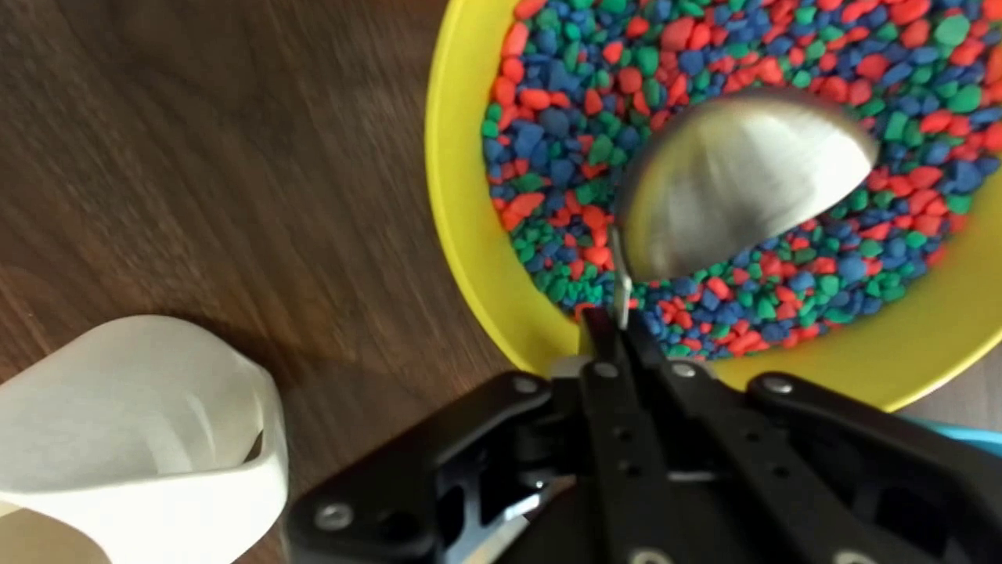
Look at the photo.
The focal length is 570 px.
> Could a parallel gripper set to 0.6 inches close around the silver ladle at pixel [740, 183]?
no
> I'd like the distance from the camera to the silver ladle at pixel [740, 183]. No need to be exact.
approximately 0.13 metres
